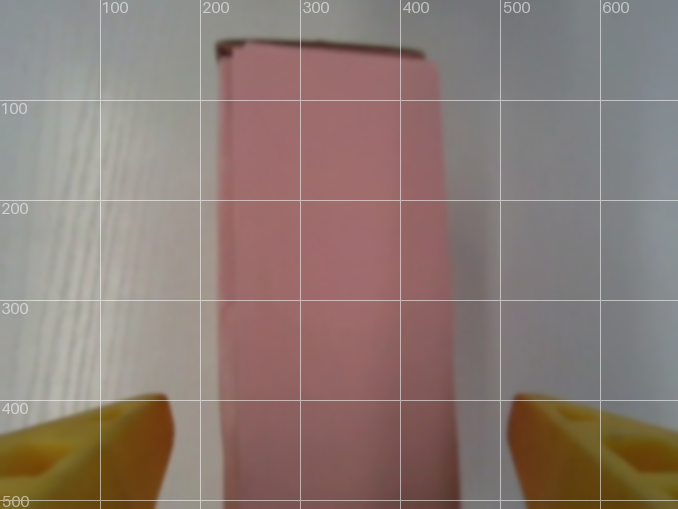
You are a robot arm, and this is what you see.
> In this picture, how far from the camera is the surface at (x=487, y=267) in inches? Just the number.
7.3
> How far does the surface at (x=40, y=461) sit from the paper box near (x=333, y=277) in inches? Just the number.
2.4
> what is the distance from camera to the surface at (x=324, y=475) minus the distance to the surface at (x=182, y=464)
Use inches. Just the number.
-3.2
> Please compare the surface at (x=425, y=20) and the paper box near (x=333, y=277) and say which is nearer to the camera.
paper box near (x=333, y=277)
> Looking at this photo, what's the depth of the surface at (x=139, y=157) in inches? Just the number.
6.3
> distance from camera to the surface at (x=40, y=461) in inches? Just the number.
2.8
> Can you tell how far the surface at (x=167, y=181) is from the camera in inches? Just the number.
6.4
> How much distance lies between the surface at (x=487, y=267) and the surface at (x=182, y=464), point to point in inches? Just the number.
5.8
